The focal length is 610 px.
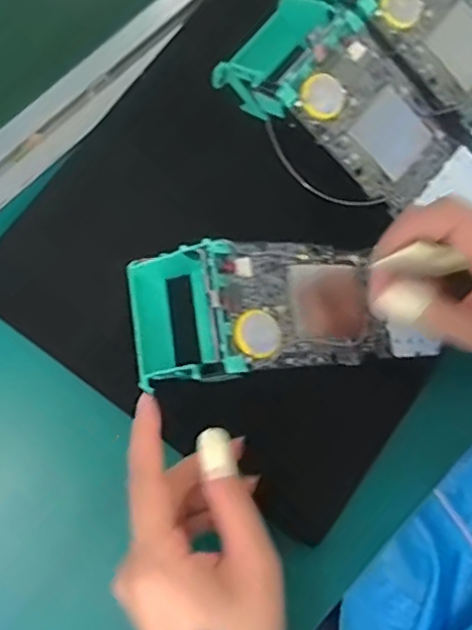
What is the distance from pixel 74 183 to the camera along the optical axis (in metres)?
0.397

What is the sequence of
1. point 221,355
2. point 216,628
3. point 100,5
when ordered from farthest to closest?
point 100,5 > point 221,355 > point 216,628

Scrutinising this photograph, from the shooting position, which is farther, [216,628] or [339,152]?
[339,152]

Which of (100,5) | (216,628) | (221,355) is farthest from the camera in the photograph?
(100,5)

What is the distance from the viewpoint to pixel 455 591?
0.376m

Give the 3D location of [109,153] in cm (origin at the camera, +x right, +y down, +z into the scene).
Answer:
(-8.1, -10.3, 39.3)

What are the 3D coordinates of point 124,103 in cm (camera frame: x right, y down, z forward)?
(-6.9, -13.2, 38.4)

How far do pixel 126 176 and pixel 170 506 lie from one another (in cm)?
22.6

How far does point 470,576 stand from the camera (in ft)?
1.262

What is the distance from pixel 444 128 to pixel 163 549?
285 millimetres

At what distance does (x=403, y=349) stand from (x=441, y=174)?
11.0cm

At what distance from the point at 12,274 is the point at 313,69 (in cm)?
22.4

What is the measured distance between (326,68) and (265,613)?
279mm

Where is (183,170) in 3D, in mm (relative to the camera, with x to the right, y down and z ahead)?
(-35, -96, 410)

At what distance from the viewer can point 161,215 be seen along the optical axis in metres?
0.415

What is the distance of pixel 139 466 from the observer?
0.264 metres

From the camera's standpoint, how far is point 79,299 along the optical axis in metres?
0.416

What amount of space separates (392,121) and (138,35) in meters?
0.186

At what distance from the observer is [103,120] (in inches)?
15.07

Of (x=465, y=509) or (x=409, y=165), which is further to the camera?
(x=465, y=509)

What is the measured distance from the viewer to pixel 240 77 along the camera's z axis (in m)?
0.356

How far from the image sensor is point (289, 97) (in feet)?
1.109
